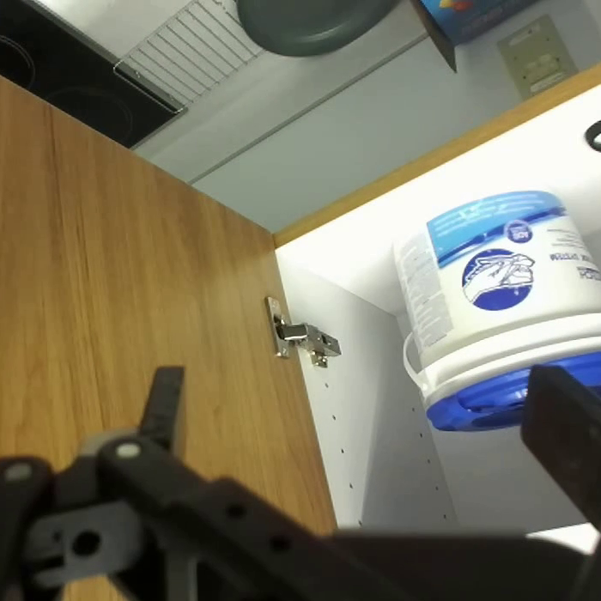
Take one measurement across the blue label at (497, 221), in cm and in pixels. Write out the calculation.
Actual span ≈ 12.4 cm
Opposite edges: (432, 241), (560, 203)
Span in the image = sqrt((560 - 432)^2 + (241 - 203)^2) = 134 px
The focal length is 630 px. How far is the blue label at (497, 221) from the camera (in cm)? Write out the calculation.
Distance = focal length * actual span / span in the image = 630 * 12.4 / 134 = 58.3 cm
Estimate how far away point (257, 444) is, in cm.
47.2
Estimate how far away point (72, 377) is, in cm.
34.8
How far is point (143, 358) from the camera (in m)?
0.402
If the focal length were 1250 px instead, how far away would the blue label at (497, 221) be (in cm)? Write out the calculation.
Distance = focal length * actual span / span in the image = 1250 * 12.4 / 134 = 115.7 cm
